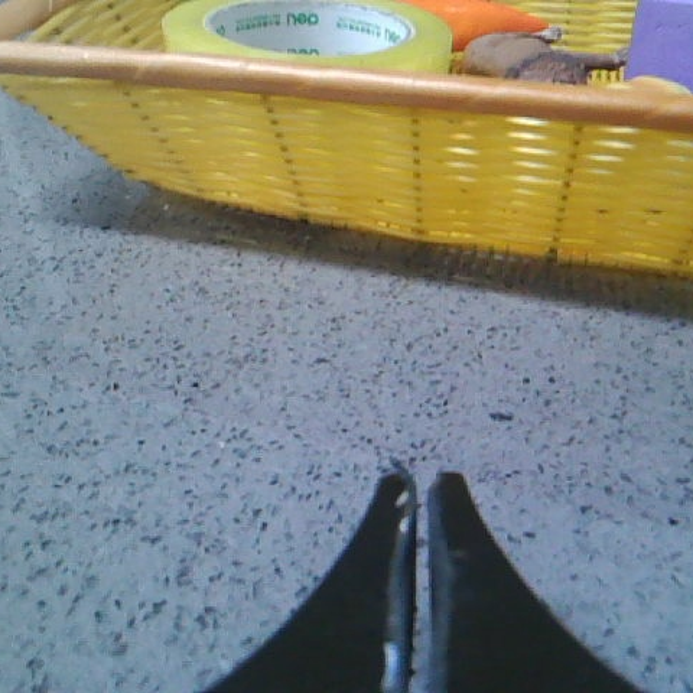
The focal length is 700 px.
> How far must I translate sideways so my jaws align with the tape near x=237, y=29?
left 0.073 meters
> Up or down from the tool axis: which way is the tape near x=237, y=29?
up
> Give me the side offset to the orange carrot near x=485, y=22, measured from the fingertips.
right 0.040 meters
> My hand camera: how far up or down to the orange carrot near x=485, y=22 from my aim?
up 0.092 meters
